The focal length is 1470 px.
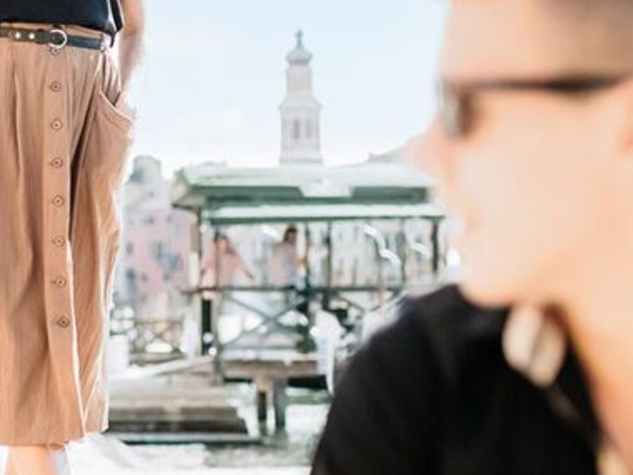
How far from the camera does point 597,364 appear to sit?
945mm

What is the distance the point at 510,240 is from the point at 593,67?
0.38 ft

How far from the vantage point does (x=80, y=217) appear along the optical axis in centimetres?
271

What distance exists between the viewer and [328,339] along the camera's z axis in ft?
49.8

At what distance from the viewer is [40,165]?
8.58 feet

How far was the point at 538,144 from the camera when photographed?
889 mm

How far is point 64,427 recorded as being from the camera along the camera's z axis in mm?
2590

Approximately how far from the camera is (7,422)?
256 centimetres

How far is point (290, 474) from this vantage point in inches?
224

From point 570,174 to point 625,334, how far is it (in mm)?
112

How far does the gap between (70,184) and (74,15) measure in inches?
12.2

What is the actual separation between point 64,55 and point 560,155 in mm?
1871

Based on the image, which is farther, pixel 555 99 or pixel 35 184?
pixel 35 184

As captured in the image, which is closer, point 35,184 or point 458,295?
point 458,295

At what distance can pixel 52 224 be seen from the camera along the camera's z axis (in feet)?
8.57

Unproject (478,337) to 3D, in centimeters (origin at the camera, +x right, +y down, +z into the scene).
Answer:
(11, 7, 98)

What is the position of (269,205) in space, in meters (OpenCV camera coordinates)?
(-0.58, -0.38, 17.96)

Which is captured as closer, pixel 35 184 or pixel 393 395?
pixel 393 395

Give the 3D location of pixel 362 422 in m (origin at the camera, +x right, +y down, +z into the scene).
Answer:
(0.03, 0.12, 0.97)

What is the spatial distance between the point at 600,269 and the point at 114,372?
59.1 ft

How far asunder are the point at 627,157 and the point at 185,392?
44.9 ft
